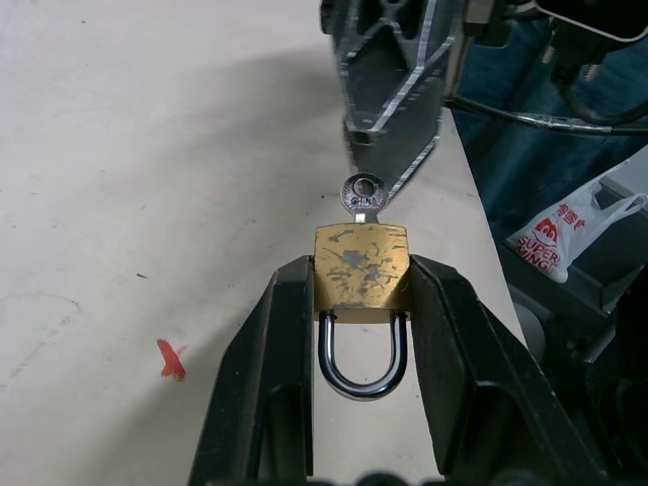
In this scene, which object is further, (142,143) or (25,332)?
(142,143)

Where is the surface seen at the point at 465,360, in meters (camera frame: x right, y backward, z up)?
(0.023, -0.065, -0.019)

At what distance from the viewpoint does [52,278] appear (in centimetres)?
14.3

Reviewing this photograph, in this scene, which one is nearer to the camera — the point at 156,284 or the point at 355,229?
the point at 355,229

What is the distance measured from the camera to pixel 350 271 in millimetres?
97

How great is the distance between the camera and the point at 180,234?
0.175 m

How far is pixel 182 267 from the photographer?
165 mm

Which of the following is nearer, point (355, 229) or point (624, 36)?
point (355, 229)

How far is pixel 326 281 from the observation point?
0.096m

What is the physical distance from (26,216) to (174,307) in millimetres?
70

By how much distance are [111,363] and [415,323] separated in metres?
0.103

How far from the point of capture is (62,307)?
13.8 centimetres

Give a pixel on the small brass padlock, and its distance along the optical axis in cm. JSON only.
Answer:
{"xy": [360, 267], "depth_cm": 9.7}

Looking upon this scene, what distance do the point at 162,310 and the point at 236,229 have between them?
0.054m

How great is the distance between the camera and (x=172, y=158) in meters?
0.203

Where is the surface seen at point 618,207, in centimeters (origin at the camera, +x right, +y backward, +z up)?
(66.9, -90.0, 8.9)

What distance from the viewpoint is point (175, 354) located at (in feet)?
0.462

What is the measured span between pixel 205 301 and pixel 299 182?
0.095 metres
